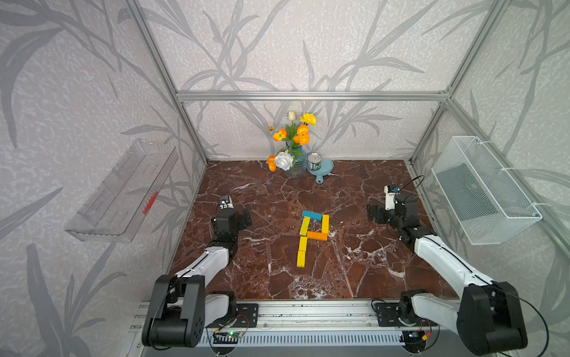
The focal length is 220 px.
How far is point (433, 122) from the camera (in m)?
1.052
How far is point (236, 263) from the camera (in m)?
0.868
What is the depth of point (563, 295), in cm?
56.7
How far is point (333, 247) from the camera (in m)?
0.911
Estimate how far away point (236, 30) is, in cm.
79.1
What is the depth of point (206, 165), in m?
1.246
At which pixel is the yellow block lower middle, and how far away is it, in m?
(303, 240), 0.917 m
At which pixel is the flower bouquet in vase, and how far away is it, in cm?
(291, 160), 84.8 cm
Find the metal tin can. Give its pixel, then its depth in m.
(314, 159), 1.162 m
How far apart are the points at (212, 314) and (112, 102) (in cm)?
68.4
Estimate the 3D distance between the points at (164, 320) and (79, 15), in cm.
77.4
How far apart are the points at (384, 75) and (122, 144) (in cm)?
100.6
